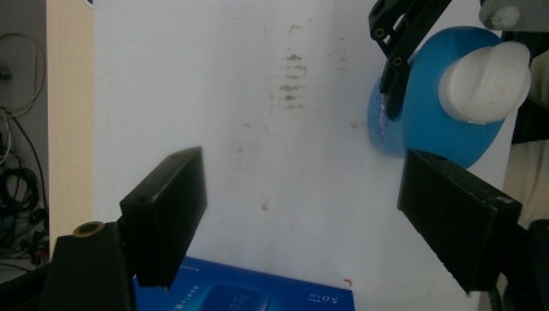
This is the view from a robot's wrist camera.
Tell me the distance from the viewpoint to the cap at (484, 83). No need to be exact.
about 5 inches

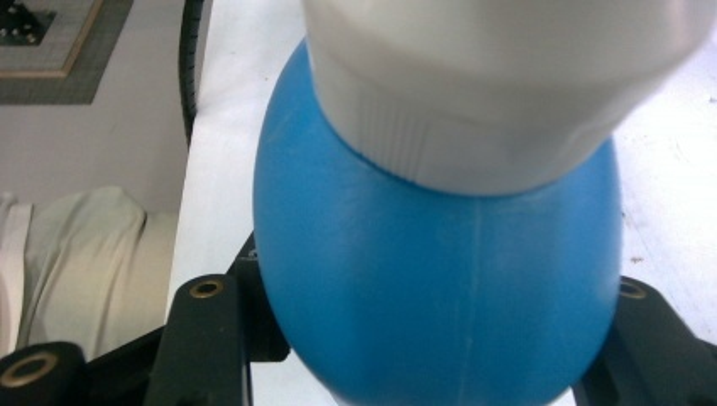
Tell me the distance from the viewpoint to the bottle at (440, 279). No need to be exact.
about 2 inches

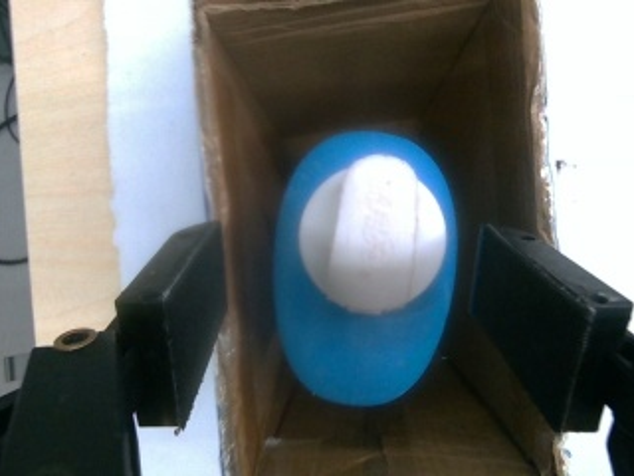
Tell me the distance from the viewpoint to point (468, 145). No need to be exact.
about 7 inches

